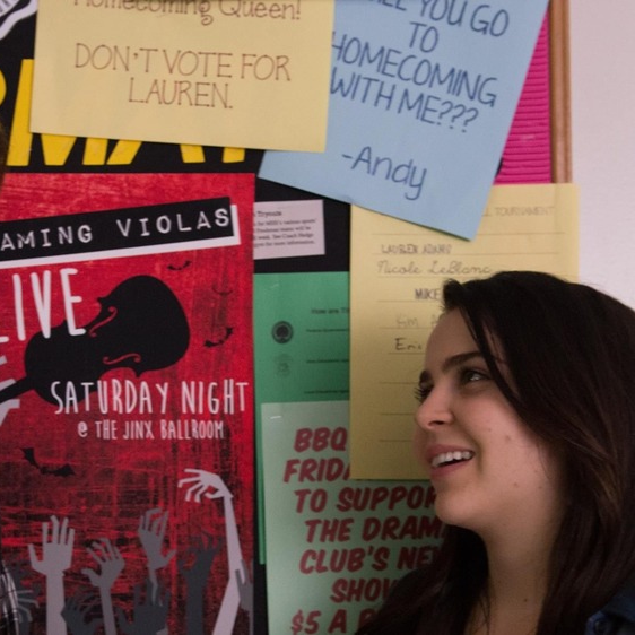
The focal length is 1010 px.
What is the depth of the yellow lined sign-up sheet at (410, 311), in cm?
125.2
